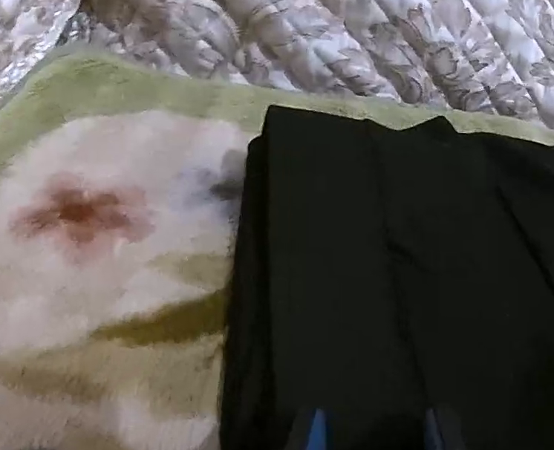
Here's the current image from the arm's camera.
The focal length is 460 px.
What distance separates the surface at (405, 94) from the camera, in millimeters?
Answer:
About 358 mm from the camera.
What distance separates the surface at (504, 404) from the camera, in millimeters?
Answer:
About 120 mm from the camera.
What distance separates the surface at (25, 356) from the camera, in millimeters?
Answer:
About 147 mm from the camera.
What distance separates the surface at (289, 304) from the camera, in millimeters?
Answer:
About 152 mm from the camera.
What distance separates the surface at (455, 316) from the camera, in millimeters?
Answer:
About 148 mm from the camera.
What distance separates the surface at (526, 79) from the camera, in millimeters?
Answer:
About 336 mm from the camera.
